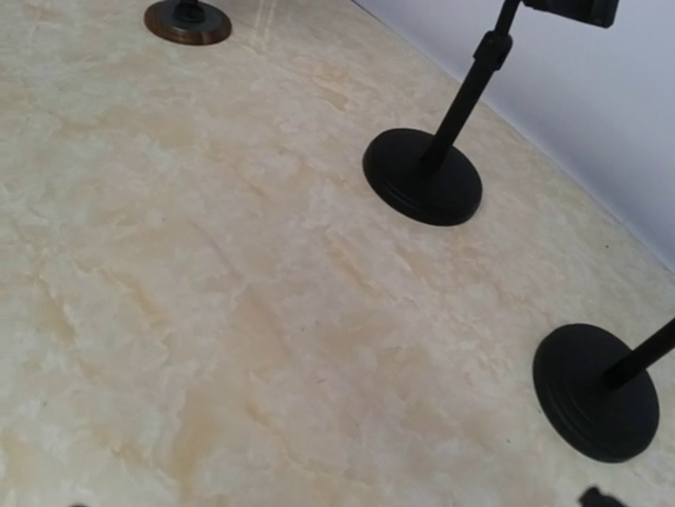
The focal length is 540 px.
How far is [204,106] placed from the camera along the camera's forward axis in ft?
1.506

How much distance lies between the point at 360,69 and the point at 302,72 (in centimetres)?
7.6

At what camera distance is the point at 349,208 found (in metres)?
0.429

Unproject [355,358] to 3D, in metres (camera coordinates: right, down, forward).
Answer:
(0.015, 0.067, 0.342)

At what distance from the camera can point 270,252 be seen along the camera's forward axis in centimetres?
37.6

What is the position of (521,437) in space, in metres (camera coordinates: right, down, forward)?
(0.127, 0.123, 0.339)

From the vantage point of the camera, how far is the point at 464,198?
461 millimetres

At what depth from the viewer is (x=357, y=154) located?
0.477 metres

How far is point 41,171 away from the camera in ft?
1.180

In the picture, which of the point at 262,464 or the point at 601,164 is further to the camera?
the point at 601,164

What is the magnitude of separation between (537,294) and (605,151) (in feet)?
0.793

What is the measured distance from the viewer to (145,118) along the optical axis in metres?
0.427

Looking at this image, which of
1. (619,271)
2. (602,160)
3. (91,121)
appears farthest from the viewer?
(602,160)

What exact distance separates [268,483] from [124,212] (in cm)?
20.6

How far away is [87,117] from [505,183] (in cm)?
39.2

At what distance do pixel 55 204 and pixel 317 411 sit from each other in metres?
0.225

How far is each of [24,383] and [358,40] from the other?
0.525 meters

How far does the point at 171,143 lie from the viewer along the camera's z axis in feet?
1.369

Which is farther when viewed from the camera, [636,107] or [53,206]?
[636,107]

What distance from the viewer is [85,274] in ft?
1.052

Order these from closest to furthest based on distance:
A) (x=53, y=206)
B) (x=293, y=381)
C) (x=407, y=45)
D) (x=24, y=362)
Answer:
(x=24, y=362)
(x=293, y=381)
(x=53, y=206)
(x=407, y=45)

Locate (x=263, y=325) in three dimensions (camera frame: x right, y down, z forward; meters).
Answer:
(-0.044, 0.045, 0.337)

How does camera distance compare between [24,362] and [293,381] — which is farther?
[293,381]
